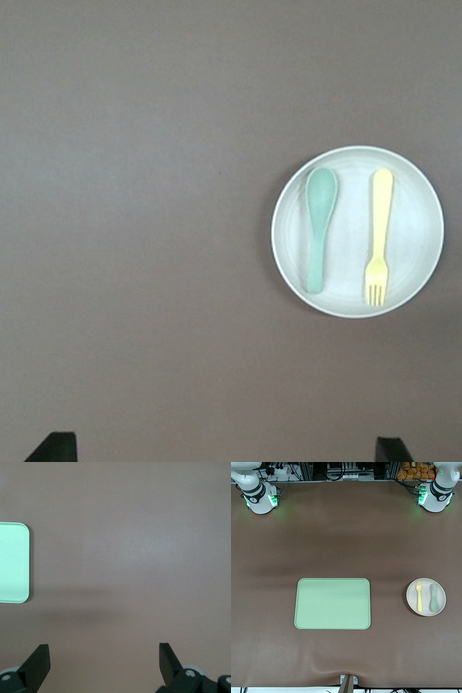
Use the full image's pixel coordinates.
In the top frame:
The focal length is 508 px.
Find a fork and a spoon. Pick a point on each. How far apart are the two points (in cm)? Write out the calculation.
Fork: at (379, 238), depth: about 60.4 cm
Spoon: at (320, 227), depth: about 59.9 cm
Offset across the image: about 7.2 cm
Depth offset = 60.4 - 59.9 = 0.5 cm
Total distance = sqrt(offset across the image^2 + depth offset^2) = sqrt(7.2^2 + 0.5^2) = 7.2 cm
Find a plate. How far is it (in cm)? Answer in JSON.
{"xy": [347, 235], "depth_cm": 60.9}
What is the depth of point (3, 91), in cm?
59.6
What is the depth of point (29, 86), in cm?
59.5
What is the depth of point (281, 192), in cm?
60.7
